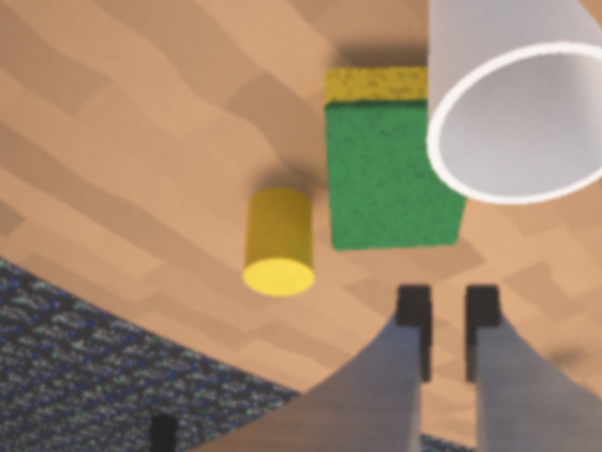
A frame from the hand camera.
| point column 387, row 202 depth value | 0.294 m |
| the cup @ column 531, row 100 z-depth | 0.217 m |
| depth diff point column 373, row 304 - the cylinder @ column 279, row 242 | 0.133 m |
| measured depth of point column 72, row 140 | 0.300 m |
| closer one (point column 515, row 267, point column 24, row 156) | point column 24, row 156 |
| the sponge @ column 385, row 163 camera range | 0.270 m |
